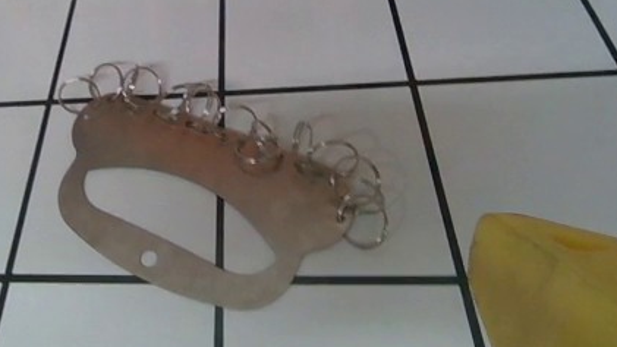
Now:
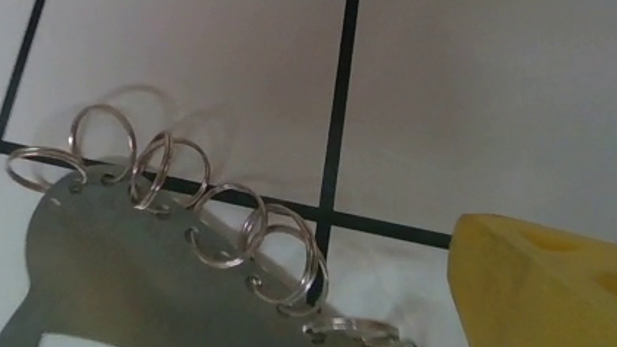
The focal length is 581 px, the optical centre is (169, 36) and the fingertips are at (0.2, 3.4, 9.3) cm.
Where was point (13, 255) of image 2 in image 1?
[66, 142]
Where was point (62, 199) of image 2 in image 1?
[89, 113]
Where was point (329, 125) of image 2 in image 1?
[218, 49]
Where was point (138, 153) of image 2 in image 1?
[125, 81]
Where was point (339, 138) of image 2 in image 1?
[225, 54]
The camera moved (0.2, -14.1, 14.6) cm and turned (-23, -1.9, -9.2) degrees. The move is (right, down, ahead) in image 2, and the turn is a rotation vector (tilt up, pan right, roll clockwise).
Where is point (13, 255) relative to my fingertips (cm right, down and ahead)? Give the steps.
Match in image 1: (66, 142)
Lens distortion: small
Corrected for the turn = (66, 142) rotated by (23, 1.9, 9.2) degrees = (88, -110)
Disparity in y = -110 - 255 = -365 px
Pixels from centre = -110 - 36 = -146 px
Depth = (focal length * move down - pixels from centre * move ahead) / disparity = (581 * (-14.1) - (-146) * 14.6) / (-365) = (-8192.1 - (-2131.6)) / (-365) = -6060.5 / (-365) = 16.6 cm
Right of the camera = (x - centre x) * depth / focal length = (13 - 169) * 16.6 / 581 = -4.5 cm
Down from the camera = (y - centre y) * depth / focal length = (255 - 36) * 16.6 / 581 = 6.3 cm
From the fingertips = (right, down, depth) - fingertips = (-4.5, 6.3, 16.6) - (0.2, 3.4, 9.3) = (-4.7, 2.9, 7.3) cm
Between the fingers? no
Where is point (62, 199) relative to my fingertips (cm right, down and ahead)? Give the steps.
Match in image 1: (89, 113)
Lens distortion: small
Corrected for the turn = (89, 113) rotated by (23, 1.9, 9.2) degrees = (114, -136)
Disparity in y = -136 - 199 = -335 px
Pixels from centre = -136 - 36 = -172 px
Depth = (focal length * move down - pixels from centre * move ahead) / disparity = (581 * (-14.1) - (-172) * 14.6) / (-335) = (-8192.1 - (-2511.2)) / (-335) = -5680.9 / (-335) = 17.0 cm
Right of the camera = (x - centre x) * depth / focal length = (62 - 169) * 17.0 / 581 = -3.1 cm
Down from the camera = (y - centre y) * depth / focal length = (199 - 36) * 17.0 / 581 = 4.8 cm
From the fingertips = (right, down, depth) - fingertips = (-3.1, 4.8, 17.0) - (0.2, 3.4, 9.3) = (-3.3, 1.4, 7.7) cm
Between the fingers? no
